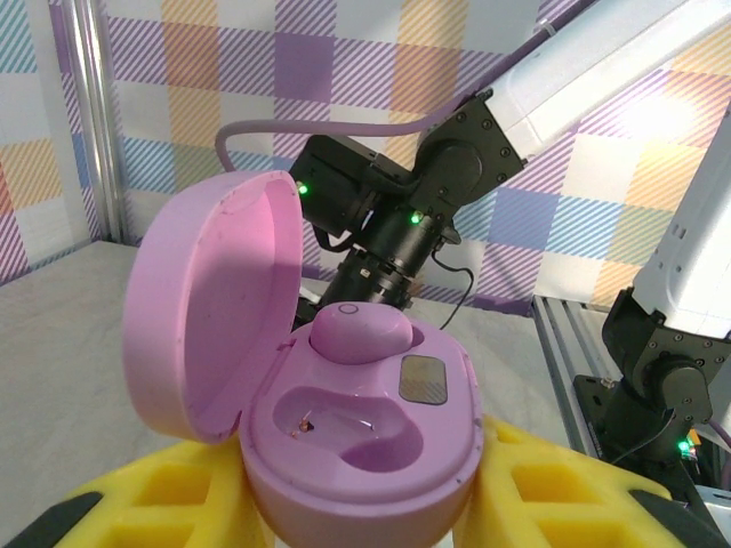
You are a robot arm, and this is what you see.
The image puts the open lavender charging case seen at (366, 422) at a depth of 74 mm.
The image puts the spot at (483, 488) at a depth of 63 mm.
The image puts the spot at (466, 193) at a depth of 302 mm.
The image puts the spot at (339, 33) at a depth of 622 mm.
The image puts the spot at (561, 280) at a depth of 698 mm.
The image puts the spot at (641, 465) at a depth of 390 mm.
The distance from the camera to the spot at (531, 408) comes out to 468 mm.
